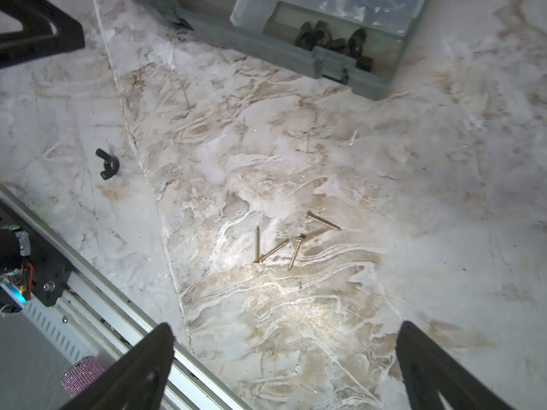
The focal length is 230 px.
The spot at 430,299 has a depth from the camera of 21.6 cm.
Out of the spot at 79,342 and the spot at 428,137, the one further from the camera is the spot at 79,342.
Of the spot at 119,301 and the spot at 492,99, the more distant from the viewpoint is the spot at 119,301.
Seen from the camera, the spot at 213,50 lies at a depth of 28.3 cm.
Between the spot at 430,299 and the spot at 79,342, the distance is 46.1 cm.
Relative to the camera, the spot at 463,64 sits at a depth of 20.6 cm.
